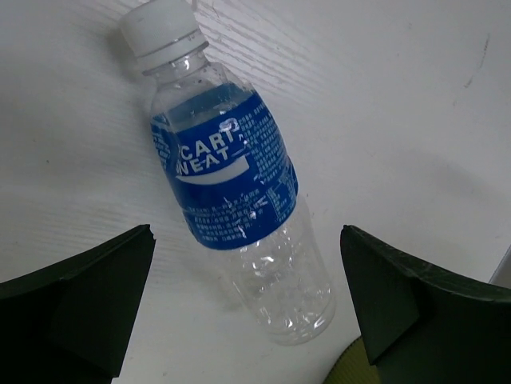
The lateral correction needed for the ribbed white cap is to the left.
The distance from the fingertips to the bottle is 34 mm.
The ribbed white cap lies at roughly 119 mm from the camera.
